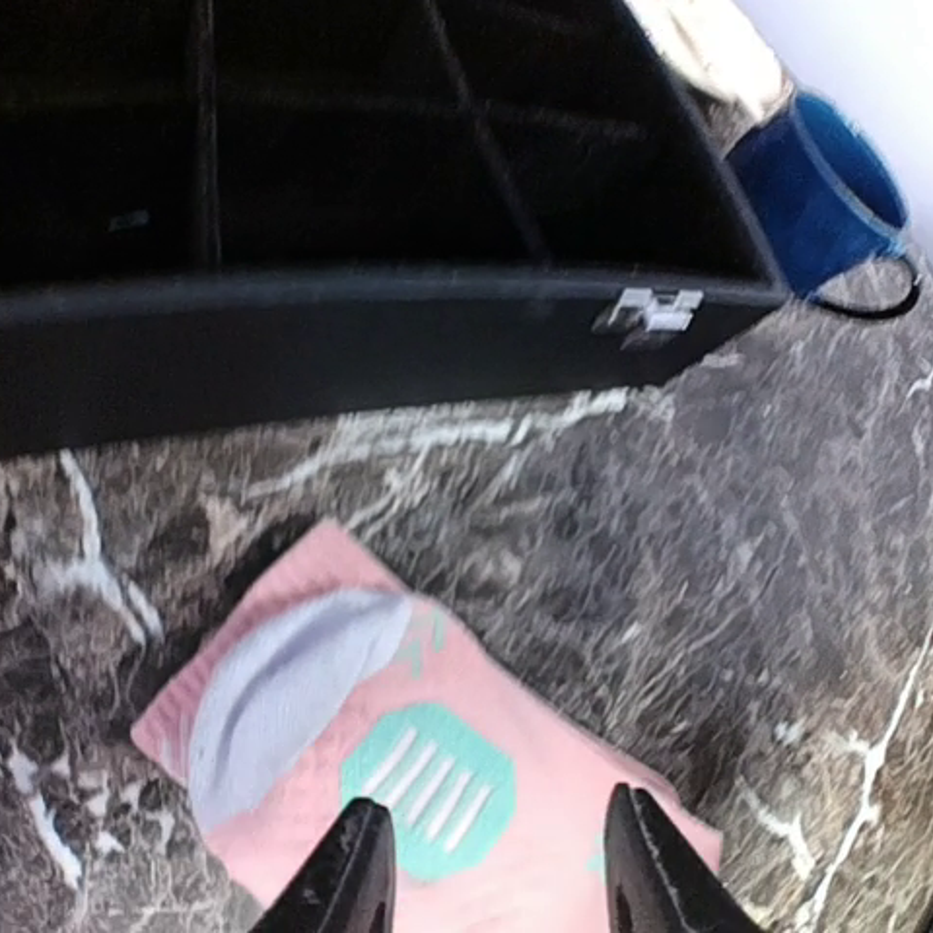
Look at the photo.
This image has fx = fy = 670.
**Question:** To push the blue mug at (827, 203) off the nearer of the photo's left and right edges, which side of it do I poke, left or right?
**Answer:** left

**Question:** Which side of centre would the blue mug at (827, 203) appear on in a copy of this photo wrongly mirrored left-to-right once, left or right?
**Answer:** left

